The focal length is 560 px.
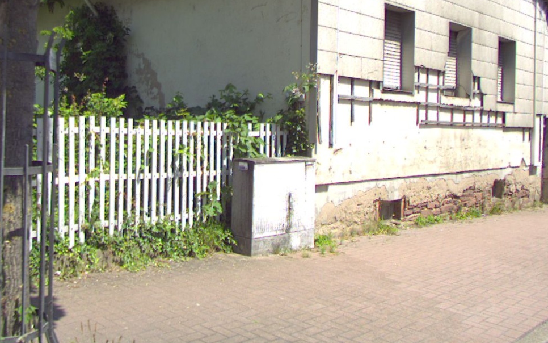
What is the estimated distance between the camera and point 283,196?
662cm

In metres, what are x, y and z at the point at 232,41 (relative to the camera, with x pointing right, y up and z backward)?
(-0.60, 1.81, -8.09)

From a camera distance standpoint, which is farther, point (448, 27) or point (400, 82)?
point (448, 27)

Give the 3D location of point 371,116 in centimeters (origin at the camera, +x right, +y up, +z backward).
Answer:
(133, 76, -832)

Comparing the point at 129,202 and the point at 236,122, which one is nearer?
the point at 129,202

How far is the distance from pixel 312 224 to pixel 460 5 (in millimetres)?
5347

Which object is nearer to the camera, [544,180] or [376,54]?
[376,54]

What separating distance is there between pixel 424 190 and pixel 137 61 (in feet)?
17.0

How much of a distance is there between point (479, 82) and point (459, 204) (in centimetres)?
220

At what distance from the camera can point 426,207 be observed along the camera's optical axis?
987cm

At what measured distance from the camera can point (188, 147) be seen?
6007 millimetres

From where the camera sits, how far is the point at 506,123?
12.2 meters

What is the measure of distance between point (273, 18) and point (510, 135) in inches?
266

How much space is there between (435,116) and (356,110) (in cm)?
234

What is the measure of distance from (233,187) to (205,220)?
48 centimetres

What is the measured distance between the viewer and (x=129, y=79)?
31.8 feet

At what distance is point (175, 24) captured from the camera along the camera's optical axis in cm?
882

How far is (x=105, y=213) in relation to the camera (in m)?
5.40

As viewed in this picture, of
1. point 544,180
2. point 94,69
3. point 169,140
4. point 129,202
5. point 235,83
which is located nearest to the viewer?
point 129,202

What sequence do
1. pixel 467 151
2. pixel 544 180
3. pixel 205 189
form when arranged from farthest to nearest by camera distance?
pixel 544 180, pixel 467 151, pixel 205 189

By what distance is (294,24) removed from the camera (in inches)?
290

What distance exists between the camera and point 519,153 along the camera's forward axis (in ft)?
41.8

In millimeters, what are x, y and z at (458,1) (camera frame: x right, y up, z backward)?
(3038, 2765, -10168)
